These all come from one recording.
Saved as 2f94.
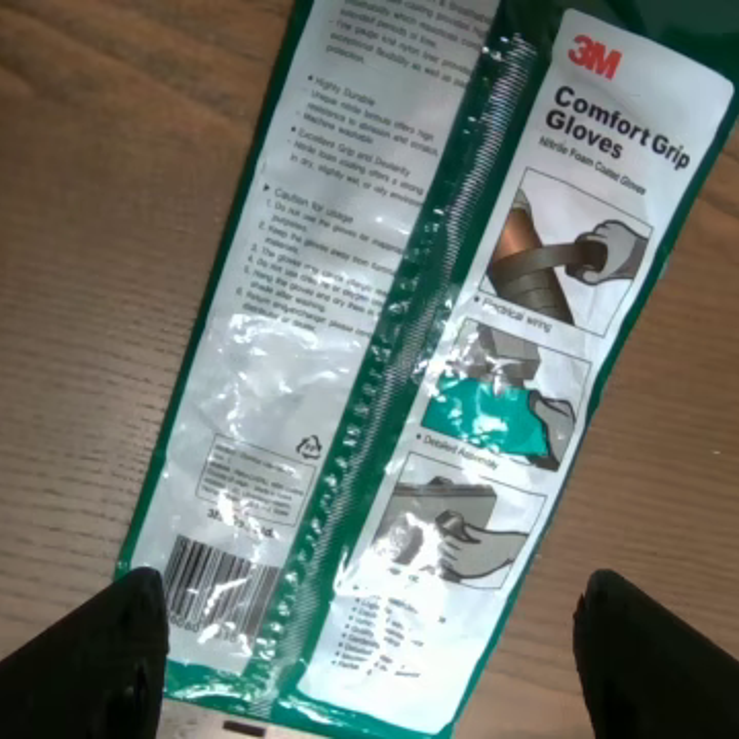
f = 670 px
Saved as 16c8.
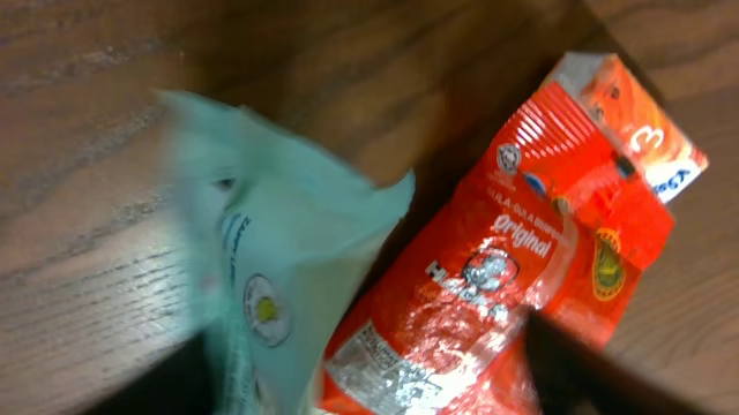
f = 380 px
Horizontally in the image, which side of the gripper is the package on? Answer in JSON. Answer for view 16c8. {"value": "right"}
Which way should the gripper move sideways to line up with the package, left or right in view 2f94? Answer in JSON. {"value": "right"}
